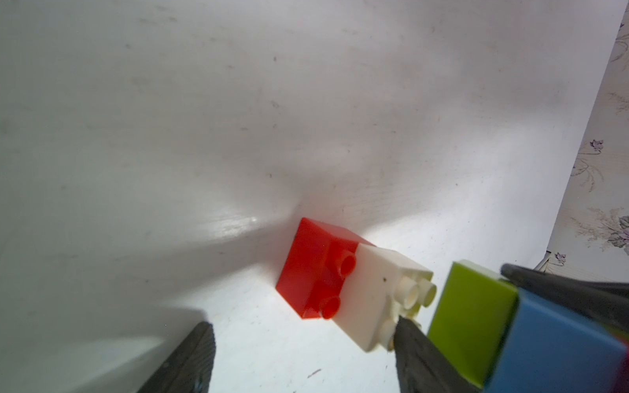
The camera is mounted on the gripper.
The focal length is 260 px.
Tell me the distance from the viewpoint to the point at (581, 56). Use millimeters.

292

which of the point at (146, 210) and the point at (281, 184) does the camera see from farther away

point at (281, 184)

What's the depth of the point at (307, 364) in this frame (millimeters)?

138

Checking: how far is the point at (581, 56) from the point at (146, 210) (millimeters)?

430

